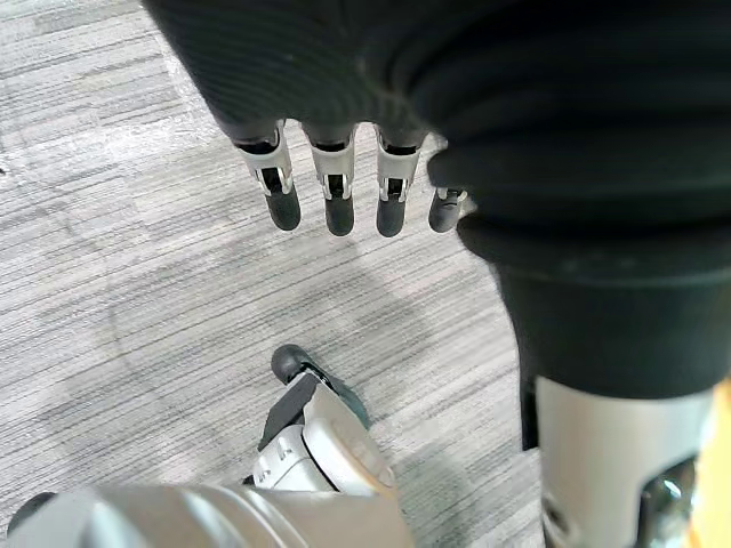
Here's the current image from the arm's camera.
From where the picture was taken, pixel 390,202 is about 6.7in away.
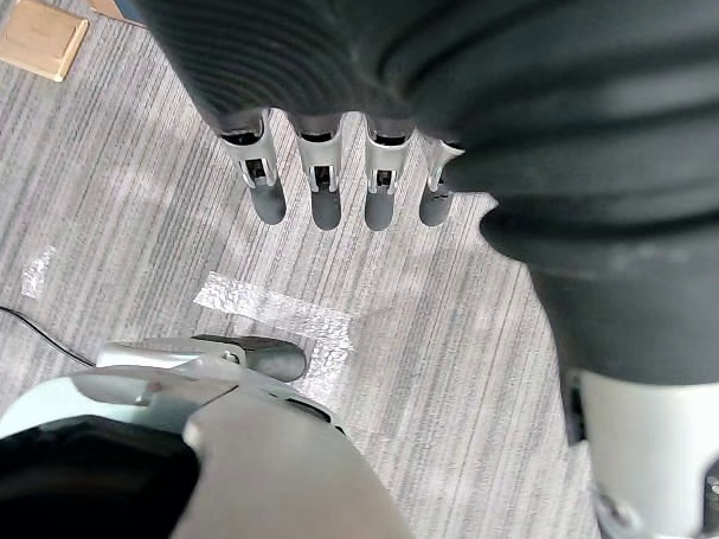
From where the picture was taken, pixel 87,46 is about 22.6in away.
